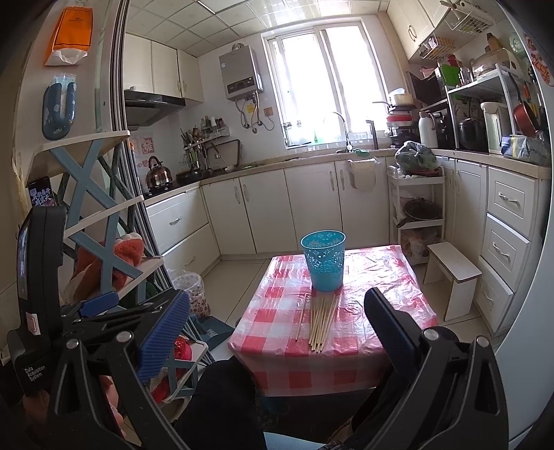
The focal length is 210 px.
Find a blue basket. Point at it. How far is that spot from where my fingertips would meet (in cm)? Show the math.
Where the fingertips would meet: pixel (278, 290), depth ≈ 12.9 cm
Blue basket: pixel (325, 263), depth ≈ 58.8 cm
Forward = object depth − fingertip depth = 58.8 − 12.9 = 45.9 cm
Right of the fingertips ≈ 13.7 cm
Down from the fingertips ≈ 5.2 cm
Total distance = √(forward² + right² + down²) = √(45.9² + 13.7² + 5.2²) = 48.2 cm
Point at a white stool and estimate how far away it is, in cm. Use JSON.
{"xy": [447, 260], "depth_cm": 83.5}
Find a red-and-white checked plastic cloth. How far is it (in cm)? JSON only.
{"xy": [353, 361], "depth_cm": 38.9}
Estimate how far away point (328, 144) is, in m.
1.88
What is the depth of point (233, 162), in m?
2.02
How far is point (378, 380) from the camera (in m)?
0.39
